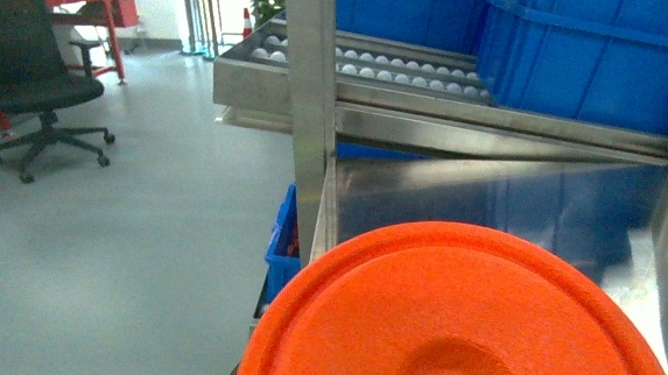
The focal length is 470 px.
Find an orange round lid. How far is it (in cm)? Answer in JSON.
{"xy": [438, 354], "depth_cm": 7.1}
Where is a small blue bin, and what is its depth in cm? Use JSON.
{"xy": [282, 266], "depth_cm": 96.5}
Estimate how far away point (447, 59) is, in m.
1.146
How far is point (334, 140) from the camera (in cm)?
72.6
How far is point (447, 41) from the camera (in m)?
1.195
